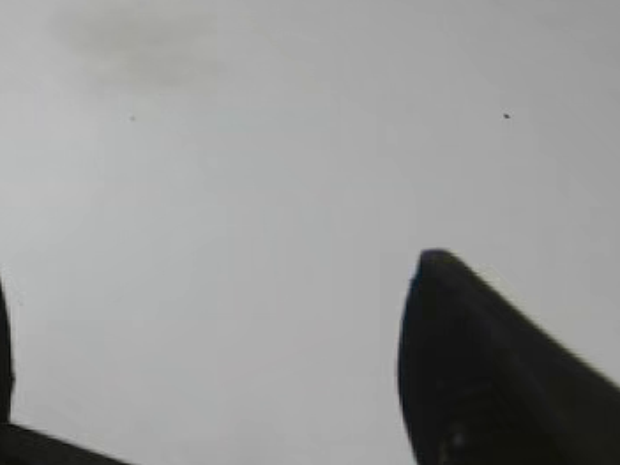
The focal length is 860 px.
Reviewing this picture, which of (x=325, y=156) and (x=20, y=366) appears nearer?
(x=20, y=366)

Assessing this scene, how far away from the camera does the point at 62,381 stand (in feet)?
0.918

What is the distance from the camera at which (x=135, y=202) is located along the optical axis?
0.297 metres

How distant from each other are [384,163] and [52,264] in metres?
0.121

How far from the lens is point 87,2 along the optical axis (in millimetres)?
312

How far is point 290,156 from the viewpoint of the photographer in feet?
1.013

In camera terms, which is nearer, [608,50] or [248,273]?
[248,273]

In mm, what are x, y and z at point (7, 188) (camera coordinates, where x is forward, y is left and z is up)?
(292, 104, 15)

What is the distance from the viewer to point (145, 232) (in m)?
0.295

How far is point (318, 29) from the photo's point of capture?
32.2cm

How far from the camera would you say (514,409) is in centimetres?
8.9

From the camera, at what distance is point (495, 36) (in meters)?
0.331

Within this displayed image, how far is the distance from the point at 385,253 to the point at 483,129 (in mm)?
60

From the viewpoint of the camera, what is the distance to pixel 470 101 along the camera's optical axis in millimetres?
323

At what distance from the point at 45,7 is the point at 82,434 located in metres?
0.153

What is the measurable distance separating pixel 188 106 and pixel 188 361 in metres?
0.090

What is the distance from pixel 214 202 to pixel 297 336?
0.054 m

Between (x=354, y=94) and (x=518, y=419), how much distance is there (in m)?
0.239

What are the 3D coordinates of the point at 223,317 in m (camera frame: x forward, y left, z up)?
(0.292, 0.029, -0.028)

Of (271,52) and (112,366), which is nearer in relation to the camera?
(112,366)

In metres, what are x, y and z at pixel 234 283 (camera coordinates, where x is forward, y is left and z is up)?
(0.295, 0.026, -0.017)
